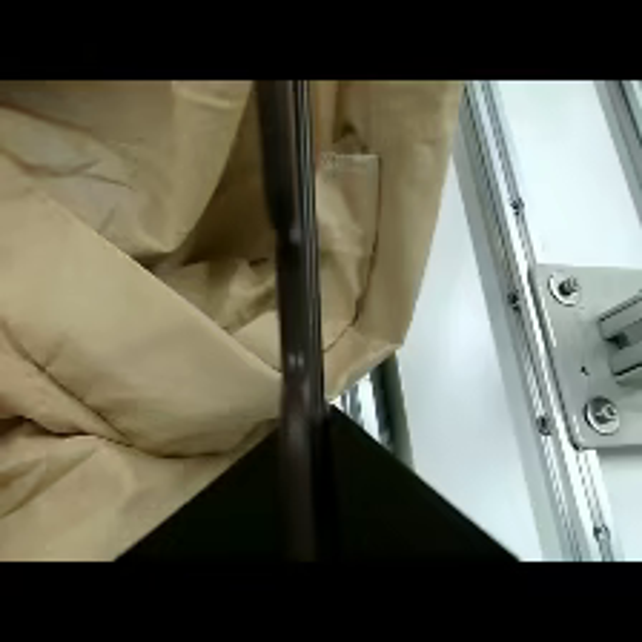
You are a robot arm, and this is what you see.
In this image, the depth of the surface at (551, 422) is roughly 34 centimeters.
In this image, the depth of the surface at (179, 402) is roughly 25 centimeters.
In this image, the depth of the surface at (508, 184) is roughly 40 centimeters.
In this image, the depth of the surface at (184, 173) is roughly 26 centimeters.
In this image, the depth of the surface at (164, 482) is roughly 25 centimeters.
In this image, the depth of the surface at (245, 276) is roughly 29 centimeters.
